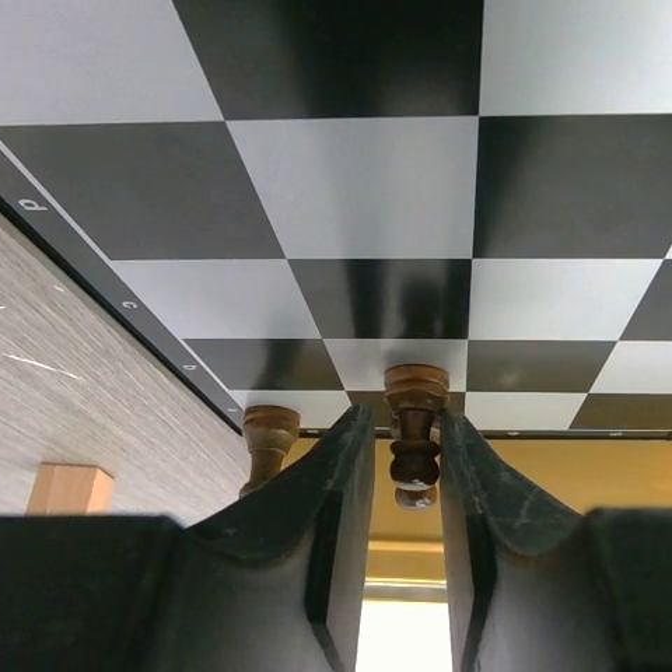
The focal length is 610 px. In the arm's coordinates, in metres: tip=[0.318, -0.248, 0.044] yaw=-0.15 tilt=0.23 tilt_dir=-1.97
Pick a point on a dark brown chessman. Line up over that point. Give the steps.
Dark brown chessman: at (416, 384)
Spot straight below the gripper: (401, 412)
Gap right in the picture ~ 0.003 m
Gap up in the picture ~ 0.008 m
Picture right, in the arm's axes = (cos(yaw), sin(yaw)) = (cos(-0.15), sin(-0.15)) = (0.989, -0.149)
Picture up, in the arm's axes = (-sin(yaw), cos(yaw)) = (0.149, 0.989)
Move = gap right * picture right + gap up * picture up = 0.003 * (0.989, -0.149) + 0.008 * (0.149, 0.989) = (0.004, 0.007) m
Target = tip + move = (0.318, -0.248) + (0.004, 0.007) = (0.322, -0.241) m
Length of the move = sqrt(0.004**2 + 0.007**2) = 0.008 m
Lined up before moving (within 0.02 m)? 0.008 < 0.02, so yes
